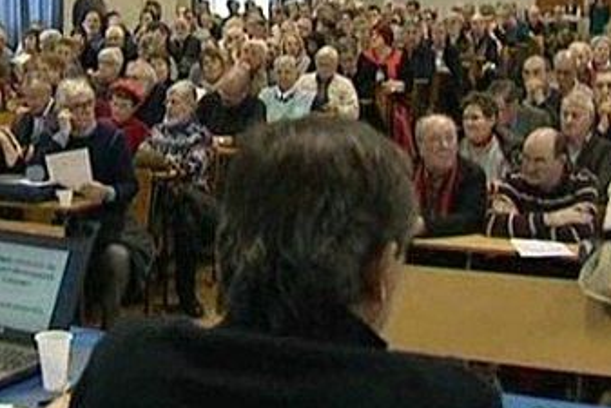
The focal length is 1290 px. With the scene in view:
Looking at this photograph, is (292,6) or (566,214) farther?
(292,6)

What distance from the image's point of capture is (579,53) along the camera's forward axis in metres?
7.89

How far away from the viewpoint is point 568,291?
401 centimetres

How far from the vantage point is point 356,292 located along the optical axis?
1.24 m

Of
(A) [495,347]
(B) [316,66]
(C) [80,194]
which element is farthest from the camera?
(B) [316,66]

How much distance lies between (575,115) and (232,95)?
7.98ft

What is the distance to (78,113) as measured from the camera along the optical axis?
540cm

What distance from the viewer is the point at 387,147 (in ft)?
4.22

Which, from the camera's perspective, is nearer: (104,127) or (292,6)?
(104,127)

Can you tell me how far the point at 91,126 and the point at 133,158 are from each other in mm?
358

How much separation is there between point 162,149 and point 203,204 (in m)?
0.46

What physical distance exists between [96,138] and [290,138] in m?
4.23

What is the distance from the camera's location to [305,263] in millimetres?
1231

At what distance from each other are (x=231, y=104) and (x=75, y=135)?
2.07 meters

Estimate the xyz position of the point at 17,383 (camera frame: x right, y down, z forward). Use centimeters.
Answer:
(-53, 33, 235)

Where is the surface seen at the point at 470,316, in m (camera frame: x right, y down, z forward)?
(0.53, 0.36, 4.14)

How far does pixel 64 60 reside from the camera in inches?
311

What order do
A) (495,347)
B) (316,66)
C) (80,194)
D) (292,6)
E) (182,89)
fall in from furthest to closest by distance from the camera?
(292,6)
(316,66)
(182,89)
(80,194)
(495,347)

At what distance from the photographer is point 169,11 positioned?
51.0ft

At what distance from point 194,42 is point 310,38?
3.66ft

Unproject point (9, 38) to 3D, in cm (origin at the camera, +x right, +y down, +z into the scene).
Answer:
(-282, -157, 1225)

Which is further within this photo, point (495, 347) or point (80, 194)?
point (80, 194)

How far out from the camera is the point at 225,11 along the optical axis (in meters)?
16.9
